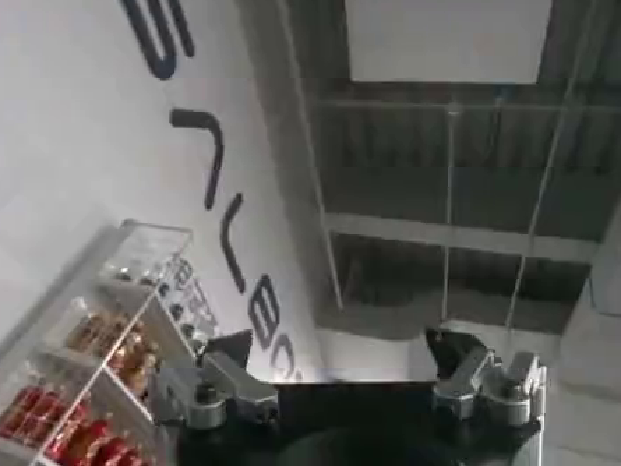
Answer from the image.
**Question:** Determine the distance from the surface at (152, 211) to the surface at (551, 237).
**Answer:** Approximately 284 centimetres

**Question:** Could you estimate how far the surface at (152, 211) is from the camera?
**Answer:** Approximately 230 centimetres

**Question:** what depth is the surface at (98, 281) at
**Answer:** Approximately 189 centimetres

**Question:** Which is closest to the camera between the surface at (384, 222) and the surface at (376, 262)?
**Answer:** The surface at (384, 222)

**Question:** Measure the surface at (376, 262) to the surface at (98, 281), straight line.
**Answer:** Approximately 391 centimetres

